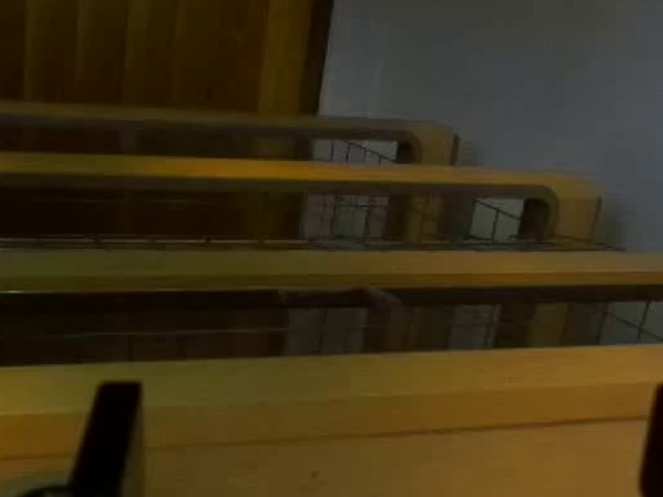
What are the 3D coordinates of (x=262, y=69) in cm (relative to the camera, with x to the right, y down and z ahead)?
(-10.7, -26.9, 143.8)

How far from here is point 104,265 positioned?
41.0 cm

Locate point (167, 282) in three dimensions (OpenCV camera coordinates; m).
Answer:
(-0.073, 0.015, 0.412)

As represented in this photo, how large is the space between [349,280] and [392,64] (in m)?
0.844

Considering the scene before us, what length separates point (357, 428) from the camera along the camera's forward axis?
0.340m

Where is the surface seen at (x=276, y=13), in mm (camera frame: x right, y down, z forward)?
(-84, -345, 1411)

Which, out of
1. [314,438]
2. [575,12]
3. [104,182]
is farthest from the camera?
[575,12]

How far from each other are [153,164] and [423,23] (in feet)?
2.073

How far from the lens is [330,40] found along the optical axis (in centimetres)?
144.3

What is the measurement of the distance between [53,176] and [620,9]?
0.532 m

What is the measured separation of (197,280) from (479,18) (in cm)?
74.2

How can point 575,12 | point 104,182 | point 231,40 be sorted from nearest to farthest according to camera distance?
point 104,182
point 575,12
point 231,40

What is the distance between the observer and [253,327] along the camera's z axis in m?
0.441

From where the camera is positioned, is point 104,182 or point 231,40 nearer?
point 104,182

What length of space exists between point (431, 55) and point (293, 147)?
293 mm

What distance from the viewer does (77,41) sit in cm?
130.2

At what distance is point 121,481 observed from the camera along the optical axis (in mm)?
123

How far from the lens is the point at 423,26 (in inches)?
46.77

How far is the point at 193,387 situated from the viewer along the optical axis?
32.2 cm

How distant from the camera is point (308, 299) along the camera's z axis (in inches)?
17.25

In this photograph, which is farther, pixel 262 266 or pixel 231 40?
pixel 231 40
